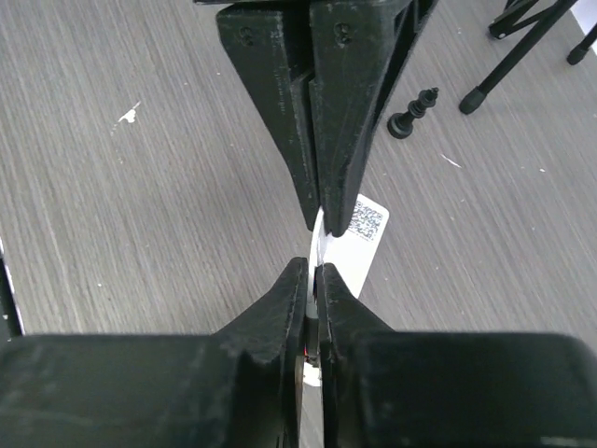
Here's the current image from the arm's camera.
[INFO] the point at [580, 177] camera depth: 45.1 cm.
[INFO] direct distance the point at [580, 177]–the point at [380, 248]: 29.1 cm.
[INFO] camera proximity the point at [530, 276] vs the point at [288, 205]: The point at [288, 205].
[INFO] viewer distance to the point at [580, 310]: 38.9 cm.
[INFO] the point at [380, 248] camera depth: 34.3 cm.
[INFO] depth to the point at [462, 288]: 35.4 cm.
[INFO] true distance the point at [530, 276] to the point at [580, 310]: 6.7 cm.
[INFO] the point at [229, 94] observed depth: 34.7 cm.
